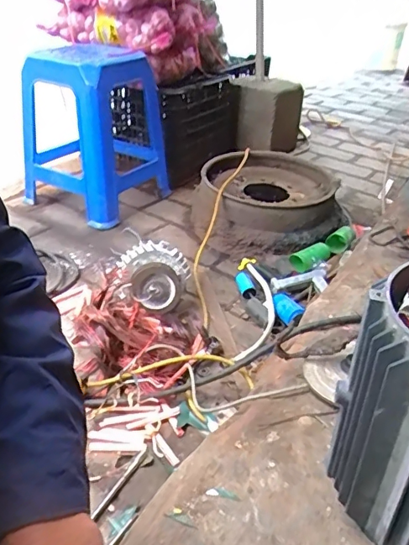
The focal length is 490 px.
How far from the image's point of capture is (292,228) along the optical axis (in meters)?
1.425

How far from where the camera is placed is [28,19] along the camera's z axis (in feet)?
5.983

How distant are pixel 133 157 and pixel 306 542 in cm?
161.9

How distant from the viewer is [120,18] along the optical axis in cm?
168.9

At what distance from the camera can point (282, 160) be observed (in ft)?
5.856

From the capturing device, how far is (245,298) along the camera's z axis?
1.226 meters

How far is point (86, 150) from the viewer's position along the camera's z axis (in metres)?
1.492

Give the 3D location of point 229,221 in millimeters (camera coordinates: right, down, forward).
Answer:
(73, -149, 1434)

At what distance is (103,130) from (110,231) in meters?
0.301

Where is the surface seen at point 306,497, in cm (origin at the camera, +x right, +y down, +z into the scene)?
(12.4, 27.1, 58.8)

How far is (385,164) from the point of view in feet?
7.556

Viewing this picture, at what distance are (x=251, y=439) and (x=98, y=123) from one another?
104.5 cm

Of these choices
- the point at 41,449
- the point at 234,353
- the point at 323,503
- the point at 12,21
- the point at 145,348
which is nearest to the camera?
the point at 41,449

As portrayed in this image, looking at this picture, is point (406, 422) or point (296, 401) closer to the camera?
point (406, 422)

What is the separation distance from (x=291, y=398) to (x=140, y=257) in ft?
1.731

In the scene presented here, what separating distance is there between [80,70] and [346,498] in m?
1.281

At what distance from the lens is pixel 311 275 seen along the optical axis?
128.0 cm

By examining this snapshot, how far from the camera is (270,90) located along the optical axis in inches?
88.73

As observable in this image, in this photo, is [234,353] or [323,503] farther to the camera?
[234,353]

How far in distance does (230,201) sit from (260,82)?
1.161m

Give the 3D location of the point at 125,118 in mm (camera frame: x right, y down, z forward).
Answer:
(-308, -600, 1934)

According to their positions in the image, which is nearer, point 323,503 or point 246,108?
point 323,503

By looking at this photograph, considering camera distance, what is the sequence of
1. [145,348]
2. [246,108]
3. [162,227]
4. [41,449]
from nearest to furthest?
[41,449], [145,348], [162,227], [246,108]
